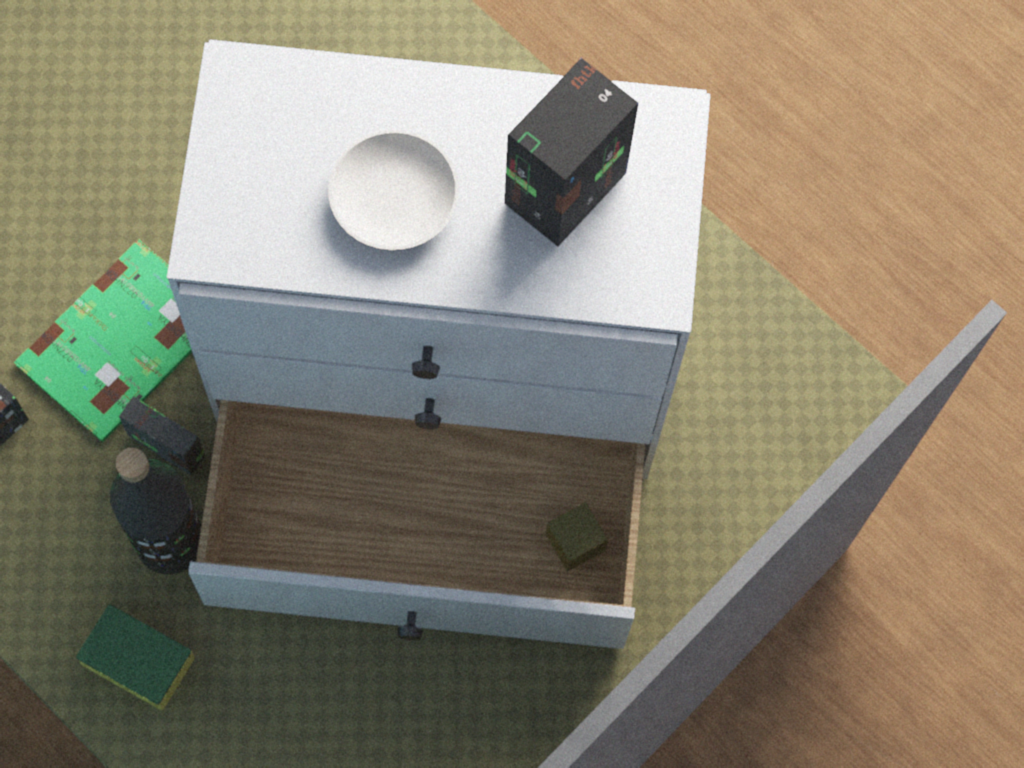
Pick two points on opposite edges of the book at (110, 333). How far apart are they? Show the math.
Real span: about 13.9 cm
Endpoints: (77, 300), (160, 383)
Apparent span = sqrt((160 - 77)^2 + (383 - 300)^2) = 117 px
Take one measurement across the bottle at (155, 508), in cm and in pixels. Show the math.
Real span: about 7.4 cm
Endpoints: (121, 526), (187, 493)
Apparent span = sqrt((187 - 121)^2 + (526 - 493)^2) = 74 px
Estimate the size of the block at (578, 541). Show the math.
Real span: about 5.6 cm
Endpoints: (563, 514), (589, 559)
Apparent span = sqrt((589 - 563)^2 + (559 - 514)^2) = 52 px
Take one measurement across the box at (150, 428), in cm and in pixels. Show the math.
Real span: about 10.1 cm
Endpoints: (123, 411), (201, 460)
Apparent span = sqrt((201 - 123)^2 + (460 - 411)^2) = 92 px
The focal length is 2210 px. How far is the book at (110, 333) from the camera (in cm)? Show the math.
Depth = focal length * real span / apparent span = 2210 * 13.9 / 117 = 262.6 cm
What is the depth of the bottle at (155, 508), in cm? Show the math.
Depth = focal length * real span / apparent span = 2210 * 7.4 / 74 = 221.0 cm
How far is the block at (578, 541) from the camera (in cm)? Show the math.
Depth = focal length * real span / apparent span = 2210 * 5.6 / 52 = 238.0 cm
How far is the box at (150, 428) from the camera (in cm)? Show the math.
Depth = focal length * real span / apparent span = 2210 * 10.1 / 92 = 242.6 cm
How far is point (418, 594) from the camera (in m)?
2.250
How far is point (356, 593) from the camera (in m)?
2.263
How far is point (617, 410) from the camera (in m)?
2.201
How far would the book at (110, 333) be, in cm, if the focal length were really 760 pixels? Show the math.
Depth = focal length * real span / apparent span = 760 * 13.9 / 117 = 90.3 cm
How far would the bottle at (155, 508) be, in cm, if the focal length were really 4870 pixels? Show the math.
Depth = focal length * real span / apparent span = 4870 * 7.4 / 74 = 487.0 cm
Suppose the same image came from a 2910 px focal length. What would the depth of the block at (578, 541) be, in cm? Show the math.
Depth = focal length * real span / apparent span = 2910 * 5.6 / 52 = 313.4 cm
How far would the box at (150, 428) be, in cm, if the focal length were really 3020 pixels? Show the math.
Depth = focal length * real span / apparent span = 3020 * 10.1 / 92 = 331.5 cm
